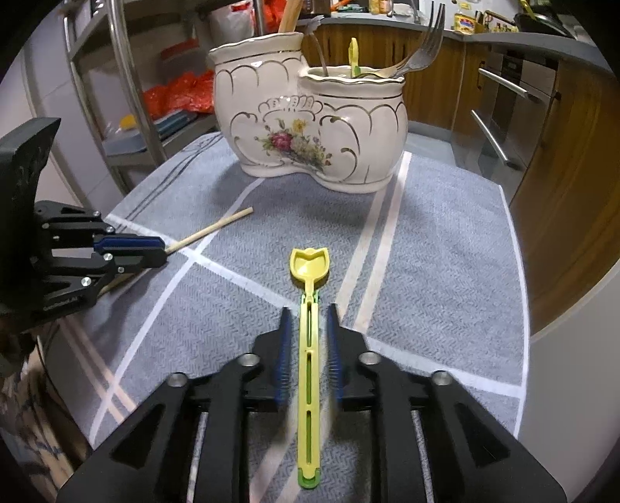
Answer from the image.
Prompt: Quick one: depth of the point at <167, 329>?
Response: Estimated at 129 millimetres.

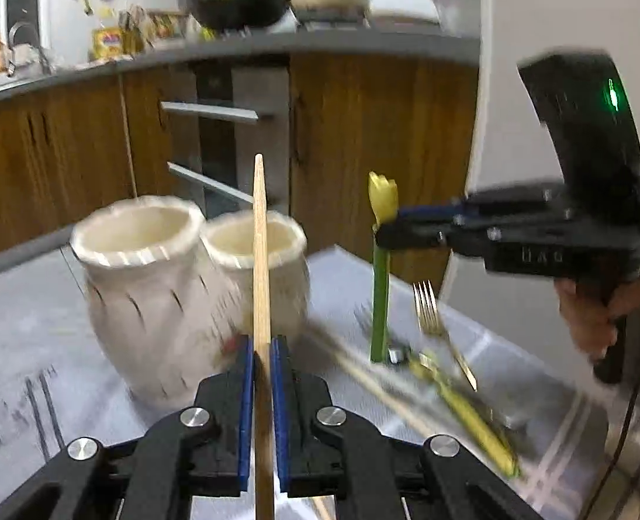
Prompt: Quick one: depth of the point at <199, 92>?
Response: Estimated at 907 millimetres.

